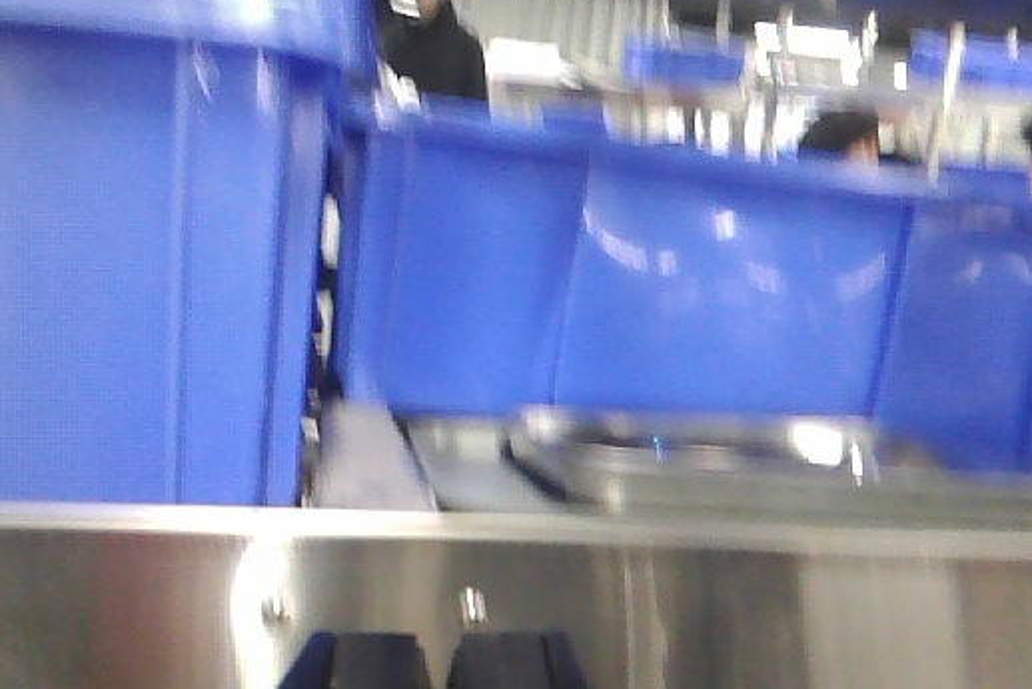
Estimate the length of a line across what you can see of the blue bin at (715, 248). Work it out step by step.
Real size ~ 15.3 cm
Opposite edges: (700, 410), (725, 157)
Size in the image = sqrt((725 - 700)**2 + (410 - 157)**2) = 254 px
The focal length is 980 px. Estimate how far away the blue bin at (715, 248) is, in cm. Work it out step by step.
Distance from the camera = focal length * real size / size in the image = 980 * 15.3 / 254 = 59.0 cm
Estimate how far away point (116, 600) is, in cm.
27.3
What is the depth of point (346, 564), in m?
0.282
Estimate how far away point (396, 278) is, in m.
0.540
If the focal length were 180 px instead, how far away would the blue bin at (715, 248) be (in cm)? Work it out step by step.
Distance from the camera = focal length * real size / size in the image = 180 * 15.3 / 254 = 10.8 cm
